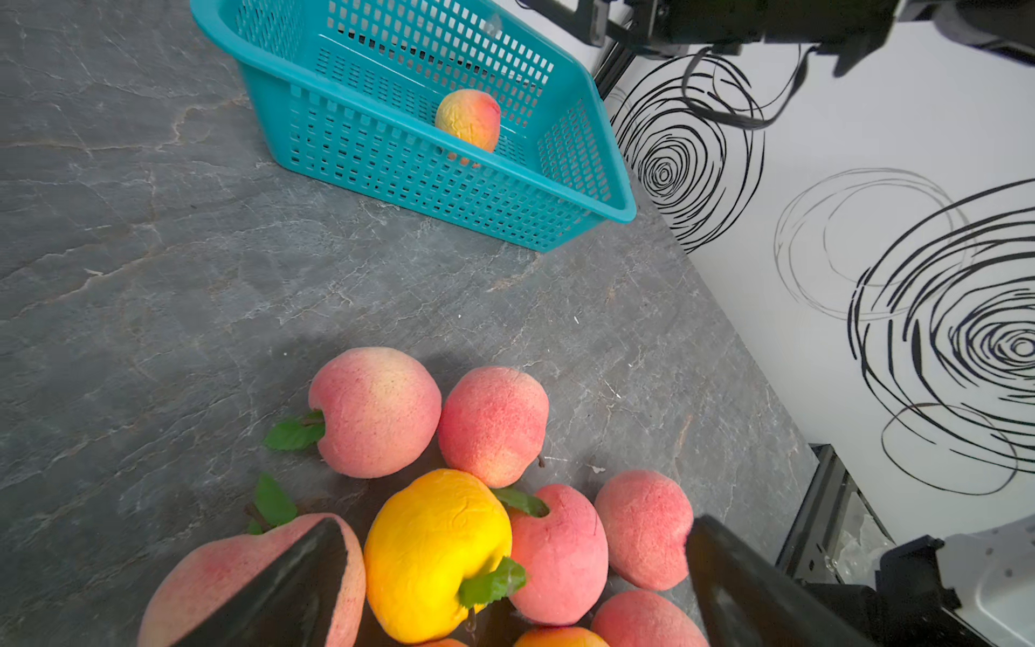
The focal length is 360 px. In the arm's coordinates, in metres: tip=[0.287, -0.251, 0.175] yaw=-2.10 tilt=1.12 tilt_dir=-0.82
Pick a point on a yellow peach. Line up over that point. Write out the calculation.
Yellow peach: pixel (437, 554)
Going straight down, the gripper lands at: (394, 552)
Offset right in the image ≈ 0.018 m
Offset up in the image ≈ -0.001 m
Image right, in the arm's axes = (cos(yaw), sin(yaw)) = (cos(-2.10), sin(-2.10)) = (-0.505, -0.863)
Image up, in the arm's axes = (-sin(yaw), cos(yaw)) = (0.863, -0.505)
Move = offset right * image right + offset up * image up = 0.018 * (-0.505, -0.863) + (-0.001) * (0.863, -0.505) = (-0.010, -0.015) m
New position = tip + move = (0.287, -0.251) + (-0.010, -0.015) = (0.277, -0.266) m
Distance to move = sqrt((-0.010)^2 + (-0.015)^2) = 0.018 m
Lined up to begin with (within 0.02 m)? 0.018 < 0.02, so yes
